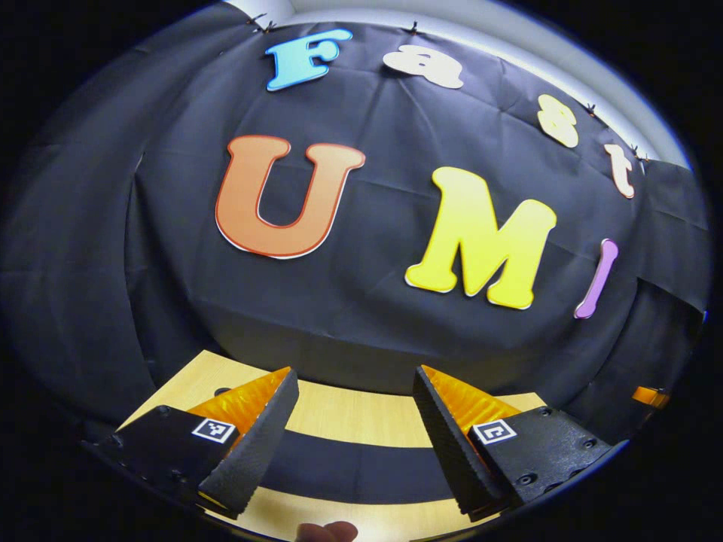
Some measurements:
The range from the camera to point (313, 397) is 51.7 cm.
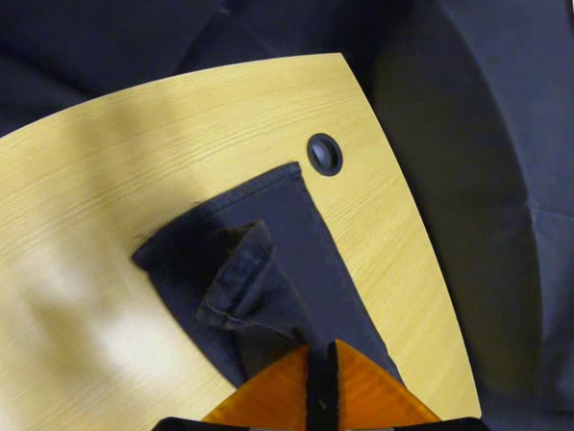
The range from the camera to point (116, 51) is 48.2 cm.
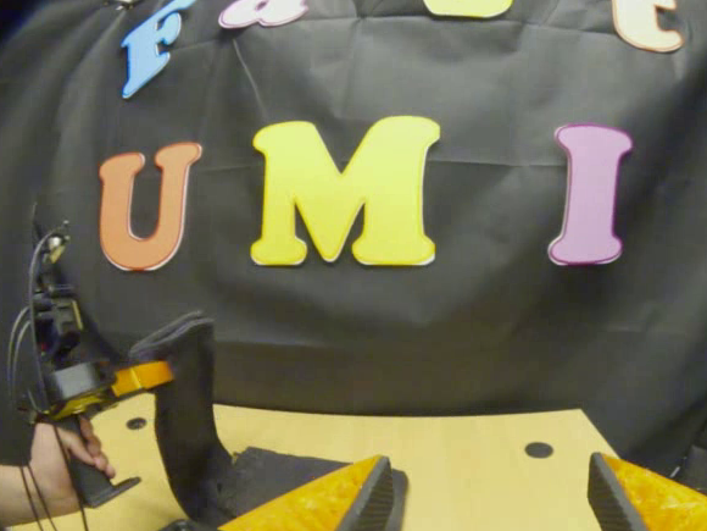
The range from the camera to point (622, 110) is 59.8 cm.
